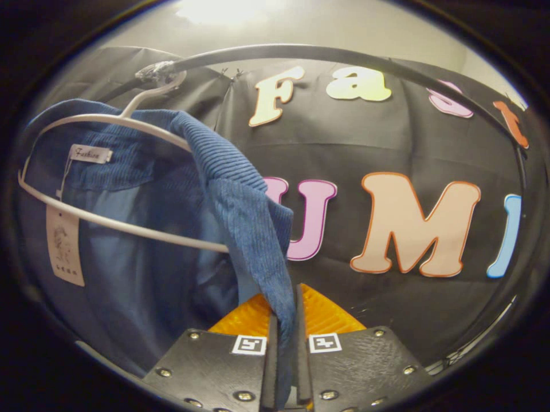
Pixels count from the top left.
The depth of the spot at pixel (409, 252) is 0.355m.
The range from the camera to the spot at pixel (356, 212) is 0.439m.
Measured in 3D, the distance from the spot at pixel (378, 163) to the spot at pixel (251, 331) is 0.486m.
